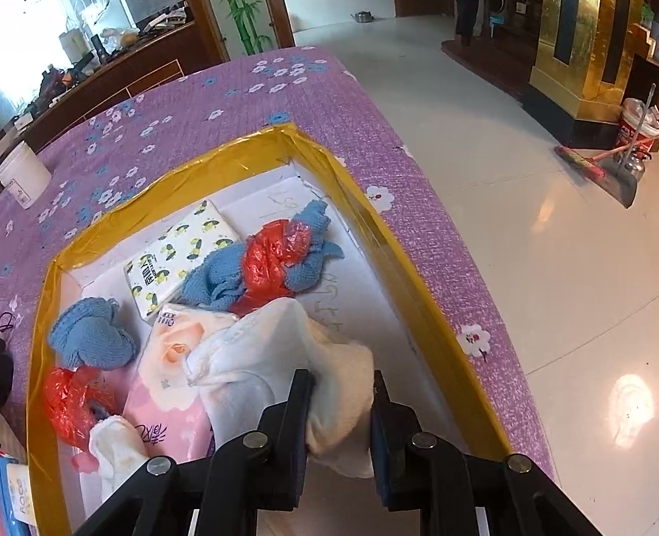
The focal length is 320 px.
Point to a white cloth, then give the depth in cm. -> (x=281, y=353), 10.8 cm
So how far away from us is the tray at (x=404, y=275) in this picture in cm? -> about 11.9 cm
